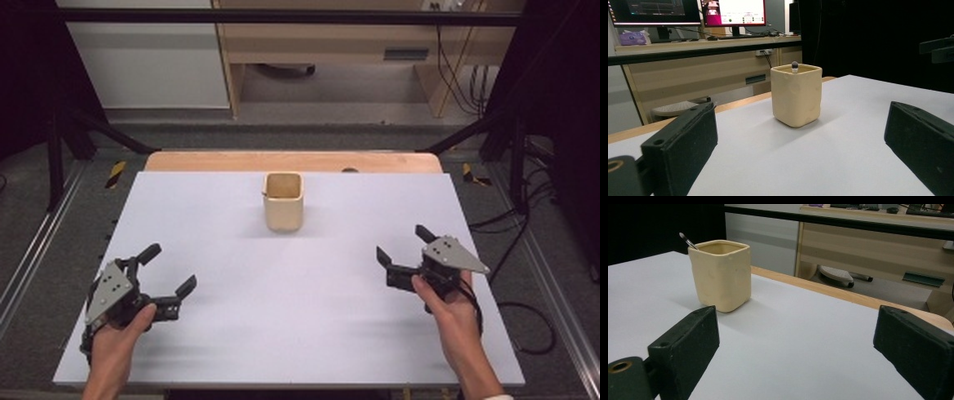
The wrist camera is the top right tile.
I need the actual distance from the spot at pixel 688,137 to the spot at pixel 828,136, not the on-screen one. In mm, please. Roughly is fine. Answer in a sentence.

The distance from the spot at pixel 688,137 to the spot at pixel 828,136 is 277 mm.

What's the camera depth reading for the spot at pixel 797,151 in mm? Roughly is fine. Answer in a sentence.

From the viewpoint of this photo, the spot at pixel 797,151 is 279 mm away.

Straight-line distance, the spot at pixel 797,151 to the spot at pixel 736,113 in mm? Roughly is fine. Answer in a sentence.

The spot at pixel 797,151 and the spot at pixel 736,113 are 198 mm apart.

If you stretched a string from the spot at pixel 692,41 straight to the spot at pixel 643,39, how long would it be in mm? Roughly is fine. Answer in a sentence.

Taking depth into account, the spot at pixel 692,41 and the spot at pixel 643,39 are 286 mm apart.

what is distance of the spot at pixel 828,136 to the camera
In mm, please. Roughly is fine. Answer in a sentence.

Seen from the camera, the spot at pixel 828,136 lies at a depth of 313 mm.

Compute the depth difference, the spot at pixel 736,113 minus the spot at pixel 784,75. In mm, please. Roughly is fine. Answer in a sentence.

Subtracting the depth of the spot at pixel 784,75 from that of the spot at pixel 736,113 gives 108 mm.

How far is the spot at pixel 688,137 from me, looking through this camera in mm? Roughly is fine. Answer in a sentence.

As far as I can tell, the spot at pixel 688,137 is 68 mm from the camera.

